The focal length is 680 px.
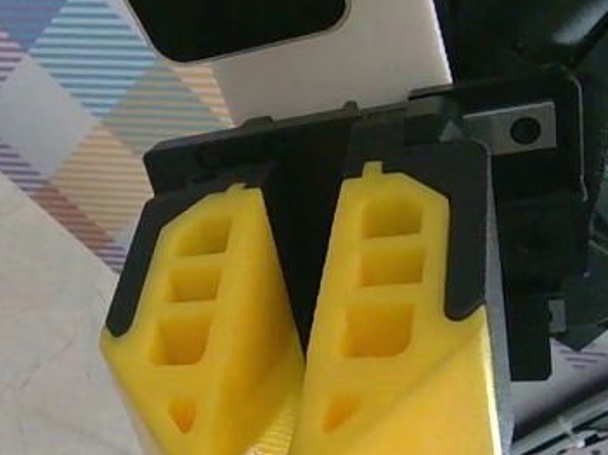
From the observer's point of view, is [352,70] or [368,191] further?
[352,70]

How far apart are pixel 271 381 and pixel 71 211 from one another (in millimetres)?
619

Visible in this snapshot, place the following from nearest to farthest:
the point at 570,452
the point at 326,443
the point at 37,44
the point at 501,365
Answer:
the point at 326,443, the point at 501,365, the point at 570,452, the point at 37,44

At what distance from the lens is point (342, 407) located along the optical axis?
0.09 meters

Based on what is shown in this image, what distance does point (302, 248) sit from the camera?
0.15 meters

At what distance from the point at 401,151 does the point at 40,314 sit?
1.561 feet

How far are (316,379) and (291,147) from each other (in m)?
0.07

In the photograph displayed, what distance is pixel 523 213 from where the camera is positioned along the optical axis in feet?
0.49

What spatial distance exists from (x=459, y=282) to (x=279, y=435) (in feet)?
0.15

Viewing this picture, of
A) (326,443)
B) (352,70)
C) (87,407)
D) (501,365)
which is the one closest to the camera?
(326,443)

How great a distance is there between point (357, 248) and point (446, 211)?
0.01 meters

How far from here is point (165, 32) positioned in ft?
0.46

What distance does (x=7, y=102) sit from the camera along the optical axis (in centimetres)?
64.7

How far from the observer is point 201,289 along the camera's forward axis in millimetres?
118

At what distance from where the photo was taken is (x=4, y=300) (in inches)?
20.21

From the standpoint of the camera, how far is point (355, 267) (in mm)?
107

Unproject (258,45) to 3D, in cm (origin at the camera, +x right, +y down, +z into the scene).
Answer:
(-0.9, -3.6, 14.1)

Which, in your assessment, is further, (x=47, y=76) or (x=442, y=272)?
(x=47, y=76)

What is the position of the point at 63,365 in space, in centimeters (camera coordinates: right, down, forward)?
(-19.0, 10.9, 51.7)

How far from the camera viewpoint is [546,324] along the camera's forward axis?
0.515 feet

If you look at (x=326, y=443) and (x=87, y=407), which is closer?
(x=326, y=443)

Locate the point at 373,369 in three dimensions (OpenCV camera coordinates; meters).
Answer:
(0.009, 0.019, 0.092)

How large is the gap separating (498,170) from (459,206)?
4.5 centimetres
